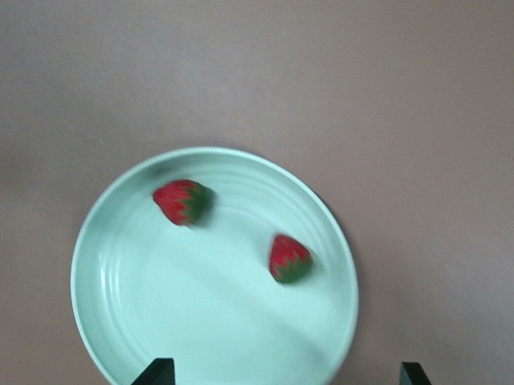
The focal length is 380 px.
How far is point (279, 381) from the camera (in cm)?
28.1
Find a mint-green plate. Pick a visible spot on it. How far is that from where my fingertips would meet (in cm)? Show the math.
Where the fingertips would meet: at (287, 382), depth ≈ 16.4 cm
Mint-green plate: at (131, 293), depth ≈ 28.5 cm
Forward = object depth - fingertip depth = 28.5 - 16.4 = 12.1 cm
Right of the fingertips ≈ -12.5 cm
Down from the fingertips ≈ -2.1 cm
Total distance = √(forward² + right² + down²) = √(12.1² + (-12.5)² + (-2.1)²) = 17.5 cm
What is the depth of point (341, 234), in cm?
25.1
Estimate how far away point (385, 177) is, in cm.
27.2
